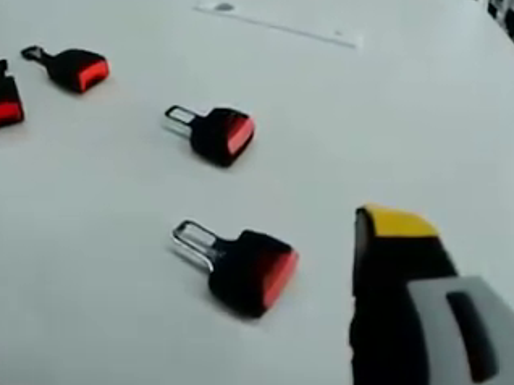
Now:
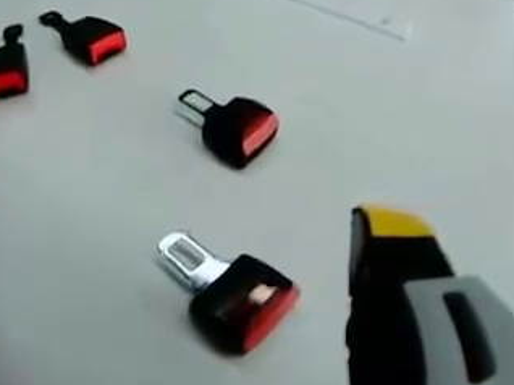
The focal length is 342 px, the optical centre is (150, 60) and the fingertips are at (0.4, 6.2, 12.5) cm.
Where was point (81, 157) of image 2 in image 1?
[84, 172]
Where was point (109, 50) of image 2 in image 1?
[95, 78]
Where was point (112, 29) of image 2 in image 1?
[95, 59]
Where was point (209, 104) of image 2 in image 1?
[192, 116]
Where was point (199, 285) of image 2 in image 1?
[213, 261]
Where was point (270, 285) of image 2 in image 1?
[274, 252]
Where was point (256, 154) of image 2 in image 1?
[239, 153]
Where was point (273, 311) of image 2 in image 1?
[279, 274]
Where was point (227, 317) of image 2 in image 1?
[241, 284]
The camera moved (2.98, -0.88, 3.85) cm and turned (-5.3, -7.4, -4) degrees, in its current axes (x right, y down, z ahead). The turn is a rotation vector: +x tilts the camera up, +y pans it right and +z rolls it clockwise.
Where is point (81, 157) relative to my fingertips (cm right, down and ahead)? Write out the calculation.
In image 1: (84, 172)
Lens distortion: small
Without the rotation = (84, 172) rotated by (5.3, 7.4, 4) degrees = (124, 133)
Shift in x = 124 - 81 = 43 px
Pixels from centre = 124 - 150 = -26 px
Depth = (focal length * move right - pixels from centre * move ahead) / shift = (342 * 2.98 - (-26) * 3.85) / 43 = (1019.16 - (-100.1)) / 43 = 1119.26 / 43 = 26.0 cm
Right of the camera ~ -5.5 cm
Down from the camera ~ 7.7 cm
Offset = (right, down, depth) - fingertips = (-5.5, 7.7, 26.0) - (0.4, 6.2, 12.5) = (-5.9, 1.5, 13.5) cm
Between the fingers? no
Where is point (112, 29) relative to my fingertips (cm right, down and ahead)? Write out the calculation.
In image 1: (95, 59)
Lens distortion: small
Without the rotation = (95, 59) rotated by (5.3, 7.4, 4) degrees = (141, 25)
Shift in x = 141 - 112 = 29 px
Pixels from centre = 141 - 150 = -9 px
Depth = (focal length * move right - pixels from centre * move ahead) / shift = (342 * 2.98 - (-9) * 3.85) / 29 = (1019.16 - (-34.65)) / 29 = 1053.81 / 29 = 36.3 cm
Right of the camera = (x - centre x) * depth / focal length = (112 - 150) * 36.3 / 342 = -4.0 cm
Down from the camera = (y - centre y) * depth / focal length = (29 - 60) * 36.3 / 342 = -3.3 cm
Offset = (right, down, depth) - fingertips = (-4.0, -3.3, 36.3) - (0.4, 6.2, 12.5) = (-4.4, -9.5, 23.8) cm
Between the fingers? no
